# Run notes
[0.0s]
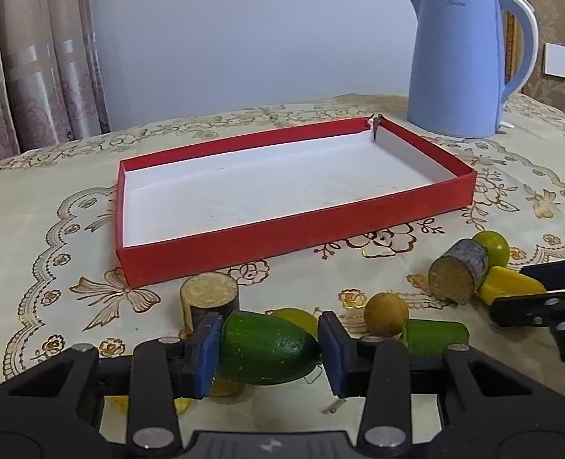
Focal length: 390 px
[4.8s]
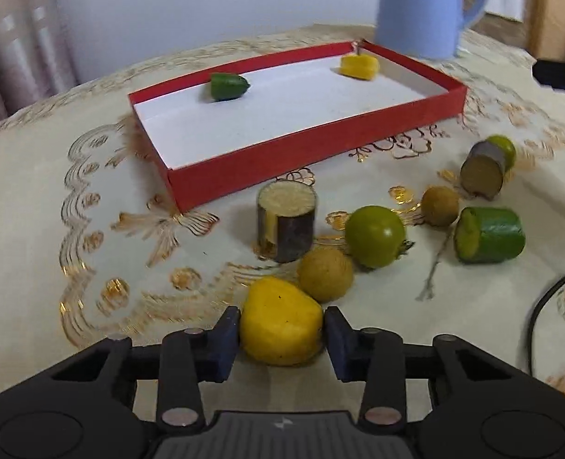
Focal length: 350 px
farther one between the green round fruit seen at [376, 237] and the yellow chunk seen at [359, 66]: the yellow chunk
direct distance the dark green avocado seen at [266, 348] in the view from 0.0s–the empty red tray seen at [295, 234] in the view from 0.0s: 0.164 m
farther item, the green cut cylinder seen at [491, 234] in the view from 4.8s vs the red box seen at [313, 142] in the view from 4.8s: the red box
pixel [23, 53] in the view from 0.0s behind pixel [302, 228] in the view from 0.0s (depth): 0.417 m
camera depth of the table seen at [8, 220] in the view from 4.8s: 0.240 m
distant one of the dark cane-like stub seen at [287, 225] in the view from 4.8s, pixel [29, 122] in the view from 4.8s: pixel [29, 122] in the view from 4.8s
